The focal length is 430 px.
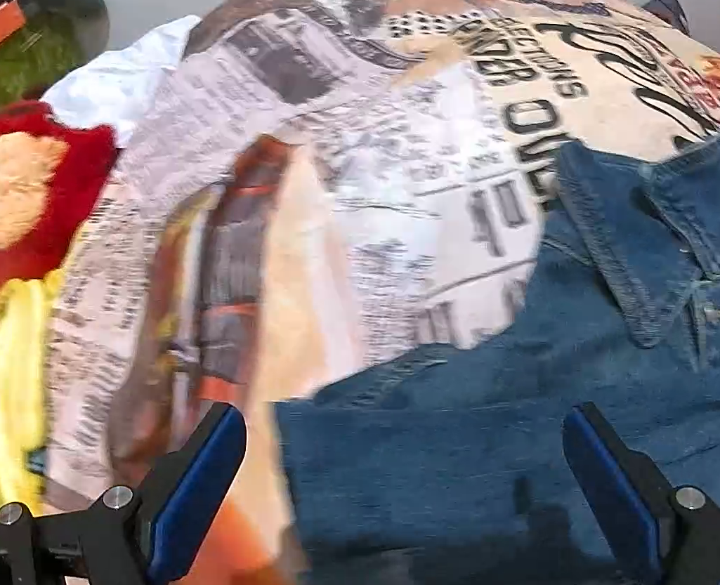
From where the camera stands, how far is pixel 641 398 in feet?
0.535

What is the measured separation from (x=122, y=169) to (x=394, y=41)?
316 mm

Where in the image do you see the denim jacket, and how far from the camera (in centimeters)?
(649, 401), 16.1 centimeters

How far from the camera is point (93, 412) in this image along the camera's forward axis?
0.711 feet

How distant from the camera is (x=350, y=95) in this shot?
36.1 centimetres

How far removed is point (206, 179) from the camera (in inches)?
12.21

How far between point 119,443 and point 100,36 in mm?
1609

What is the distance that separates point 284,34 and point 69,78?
0.473 metres

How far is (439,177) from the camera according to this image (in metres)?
0.275

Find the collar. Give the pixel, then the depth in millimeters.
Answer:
(677, 253), 182 millimeters

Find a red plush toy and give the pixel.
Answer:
(3, 211)

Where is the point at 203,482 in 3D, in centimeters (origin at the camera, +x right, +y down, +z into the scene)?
(-3.5, 4.1, 8.3)

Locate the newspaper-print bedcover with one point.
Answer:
[347, 176]

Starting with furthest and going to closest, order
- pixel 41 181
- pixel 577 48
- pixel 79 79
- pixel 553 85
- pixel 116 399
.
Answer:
pixel 79 79
pixel 41 181
pixel 577 48
pixel 553 85
pixel 116 399

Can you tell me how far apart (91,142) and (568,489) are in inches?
20.76

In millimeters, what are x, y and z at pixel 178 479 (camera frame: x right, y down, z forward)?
(-38, 38, 78)

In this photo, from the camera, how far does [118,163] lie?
366mm

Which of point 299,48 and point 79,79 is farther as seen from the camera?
point 79,79

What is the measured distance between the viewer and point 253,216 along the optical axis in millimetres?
288

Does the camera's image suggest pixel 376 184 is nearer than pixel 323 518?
No

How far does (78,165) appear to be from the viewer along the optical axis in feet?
1.252
